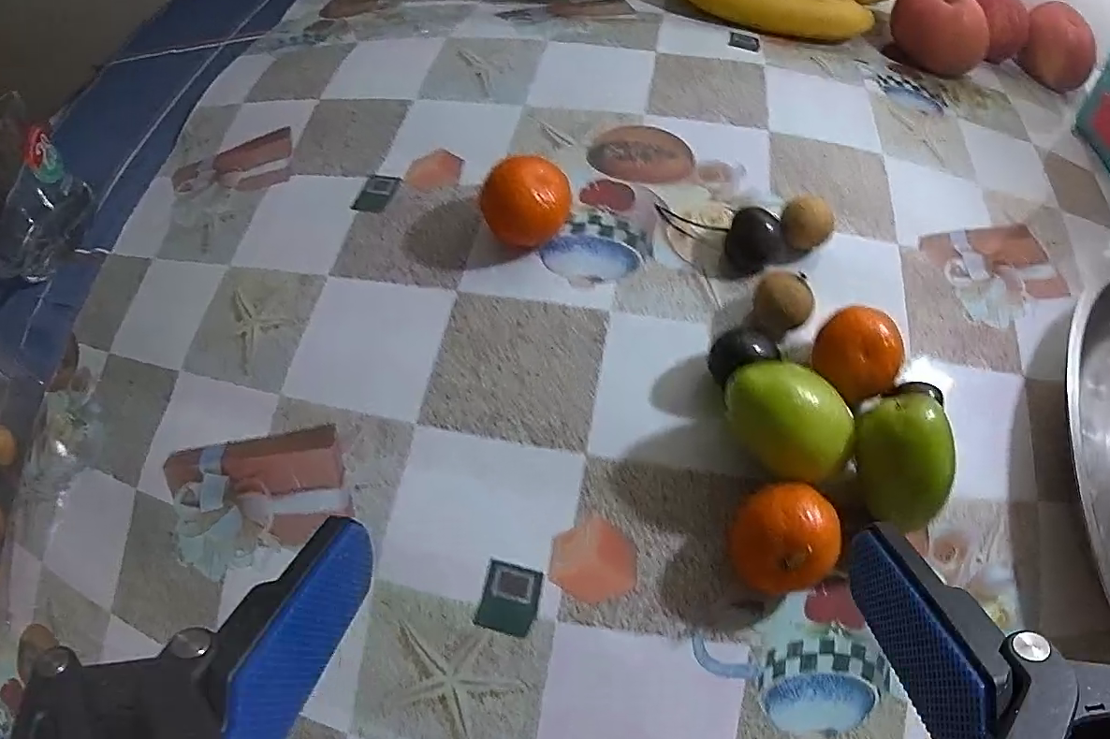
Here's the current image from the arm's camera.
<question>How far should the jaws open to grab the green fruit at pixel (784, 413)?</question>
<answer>34 mm</answer>
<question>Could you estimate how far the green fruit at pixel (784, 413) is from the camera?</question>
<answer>177 mm</answer>
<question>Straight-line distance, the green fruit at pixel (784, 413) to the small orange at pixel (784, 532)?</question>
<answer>38 mm</answer>
